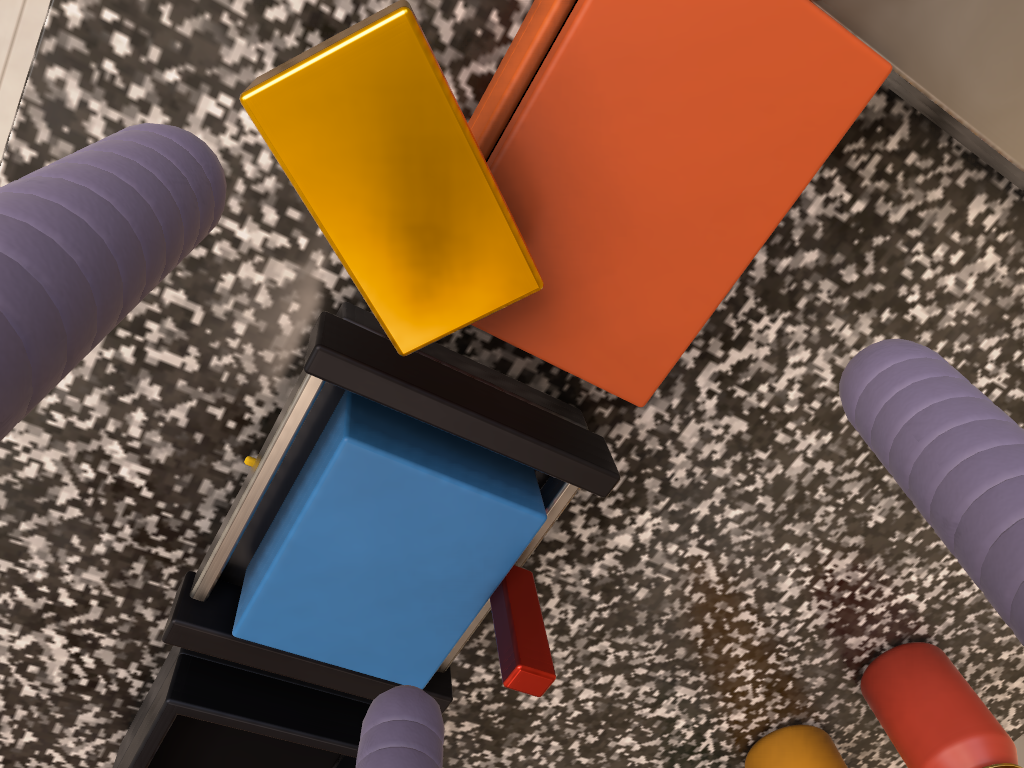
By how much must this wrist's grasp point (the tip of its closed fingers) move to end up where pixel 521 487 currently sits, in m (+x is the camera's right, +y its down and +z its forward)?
(0.007, 0.032, 0.188)

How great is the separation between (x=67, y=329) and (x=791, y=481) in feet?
1.274

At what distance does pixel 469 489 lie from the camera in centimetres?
30.8

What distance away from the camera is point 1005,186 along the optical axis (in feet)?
1.120

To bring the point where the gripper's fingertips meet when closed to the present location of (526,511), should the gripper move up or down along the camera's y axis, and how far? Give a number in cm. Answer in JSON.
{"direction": "down", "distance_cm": 4.0}

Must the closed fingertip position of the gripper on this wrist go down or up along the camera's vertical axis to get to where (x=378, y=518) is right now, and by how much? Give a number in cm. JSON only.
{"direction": "down", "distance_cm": 4.2}

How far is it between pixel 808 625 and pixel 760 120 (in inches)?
12.76

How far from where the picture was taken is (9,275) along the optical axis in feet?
0.208

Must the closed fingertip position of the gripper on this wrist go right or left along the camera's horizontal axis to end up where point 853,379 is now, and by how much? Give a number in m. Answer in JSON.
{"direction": "right", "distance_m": 0.057}

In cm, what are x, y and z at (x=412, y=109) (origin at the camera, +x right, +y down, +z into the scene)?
(-2.6, -7.1, 20.5)

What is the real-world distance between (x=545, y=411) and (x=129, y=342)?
174 mm

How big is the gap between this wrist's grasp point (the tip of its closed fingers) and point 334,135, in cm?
10.8

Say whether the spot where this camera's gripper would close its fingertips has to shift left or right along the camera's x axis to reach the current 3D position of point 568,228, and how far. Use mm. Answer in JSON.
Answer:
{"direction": "right", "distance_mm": 22}

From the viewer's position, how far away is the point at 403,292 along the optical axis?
22.9cm

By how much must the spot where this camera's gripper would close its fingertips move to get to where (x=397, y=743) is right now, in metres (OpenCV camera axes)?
(-0.019, 0.058, 0.010)

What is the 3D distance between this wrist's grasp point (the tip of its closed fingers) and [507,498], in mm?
178

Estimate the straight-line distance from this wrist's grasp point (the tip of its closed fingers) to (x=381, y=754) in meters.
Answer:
0.063

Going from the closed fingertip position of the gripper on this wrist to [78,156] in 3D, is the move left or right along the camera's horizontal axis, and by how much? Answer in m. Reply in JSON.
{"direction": "left", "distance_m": 0.045}

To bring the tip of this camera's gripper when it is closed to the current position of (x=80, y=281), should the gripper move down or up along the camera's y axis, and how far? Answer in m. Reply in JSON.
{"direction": "up", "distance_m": 0.020}

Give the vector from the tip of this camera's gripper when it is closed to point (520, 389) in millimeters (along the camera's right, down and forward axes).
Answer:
(7, -9, 206)
